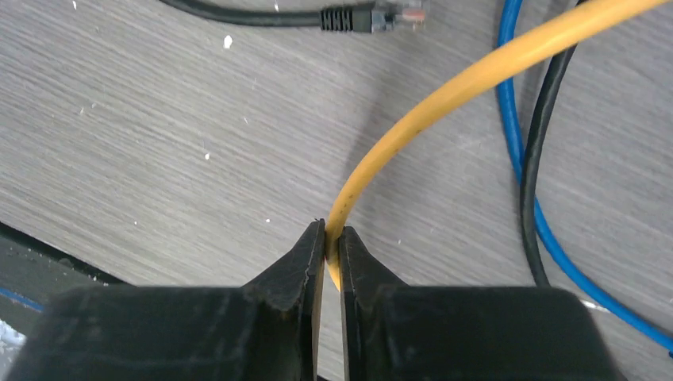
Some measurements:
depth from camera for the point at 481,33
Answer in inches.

Roughly 5.6 inches from the viewpoint.

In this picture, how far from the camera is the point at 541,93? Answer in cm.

Maybe 14.3 centimeters.

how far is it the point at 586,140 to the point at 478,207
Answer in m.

roughly 0.055 meters

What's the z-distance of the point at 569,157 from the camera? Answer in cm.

The camera is 15.6 centimeters from the point at 569,157.

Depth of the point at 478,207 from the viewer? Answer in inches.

Depth: 6.9 inches.

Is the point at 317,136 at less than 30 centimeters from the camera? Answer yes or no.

yes

